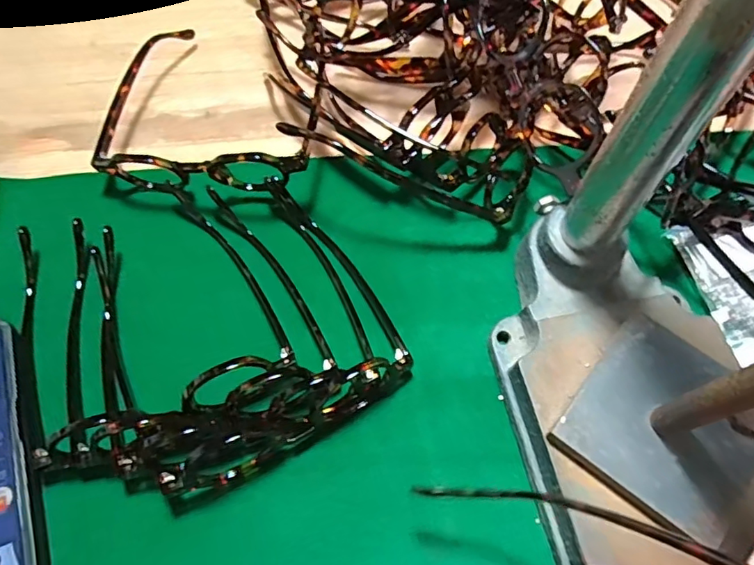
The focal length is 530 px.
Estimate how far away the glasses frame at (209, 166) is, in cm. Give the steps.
Opposite edges: (93, 150), (308, 150)
Physical size ≈ 14.5 cm
Apparent size = 308 − 93 = 215 px
Depth = focal length × physical size ÷ apparent size = 530 × 14.5 ÷ 215 = 35.7 cm
